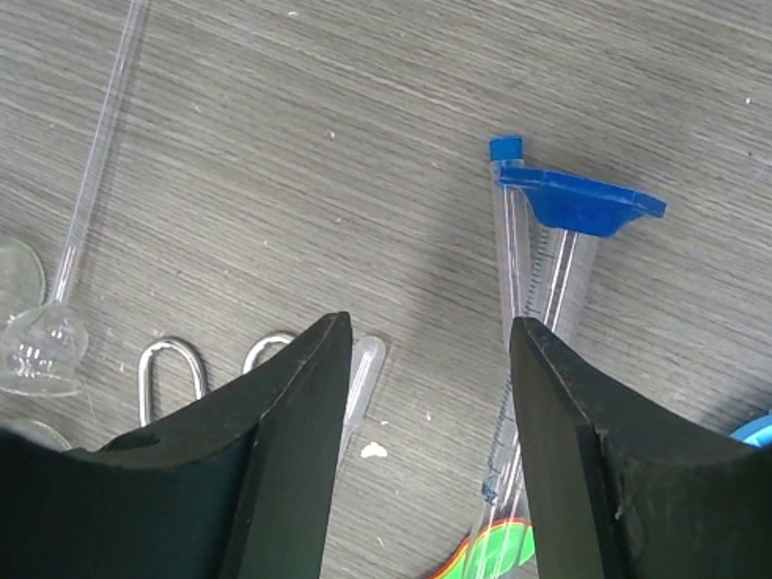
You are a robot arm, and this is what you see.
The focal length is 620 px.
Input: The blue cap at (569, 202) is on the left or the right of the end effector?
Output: Right!
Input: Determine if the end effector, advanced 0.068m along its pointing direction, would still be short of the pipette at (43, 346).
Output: No.
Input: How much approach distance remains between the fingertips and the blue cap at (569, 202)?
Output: 2.3in from the fingertips.
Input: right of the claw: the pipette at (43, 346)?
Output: No.
